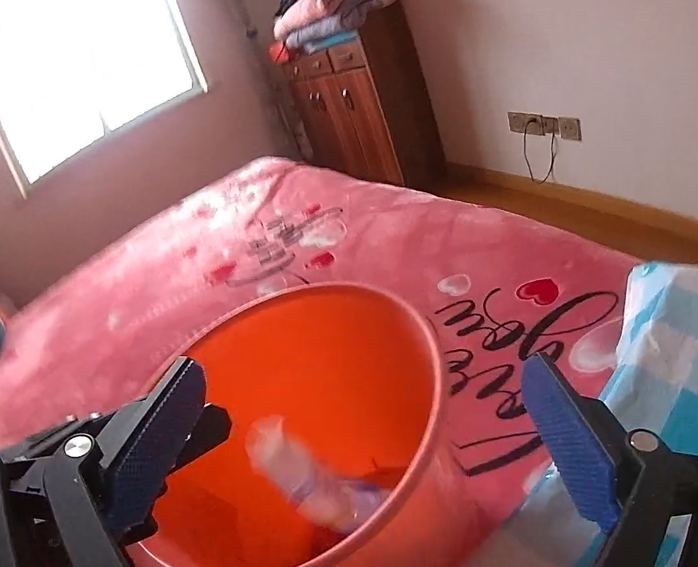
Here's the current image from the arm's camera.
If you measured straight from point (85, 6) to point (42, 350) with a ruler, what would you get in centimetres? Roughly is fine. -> Approx. 221 centimeters.
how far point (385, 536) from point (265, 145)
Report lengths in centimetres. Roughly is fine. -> Approx. 272 centimeters.
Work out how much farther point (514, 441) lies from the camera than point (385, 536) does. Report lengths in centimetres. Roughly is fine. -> Approx. 22 centimeters.
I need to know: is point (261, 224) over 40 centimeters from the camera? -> Yes.
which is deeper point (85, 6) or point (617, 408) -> Point (85, 6).
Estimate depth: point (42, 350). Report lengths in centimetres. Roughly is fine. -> Approx. 95 centimeters.
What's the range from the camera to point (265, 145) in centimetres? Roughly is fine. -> Approx. 259 centimeters.
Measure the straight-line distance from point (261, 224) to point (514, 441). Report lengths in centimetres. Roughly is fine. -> Approx. 84 centimeters.
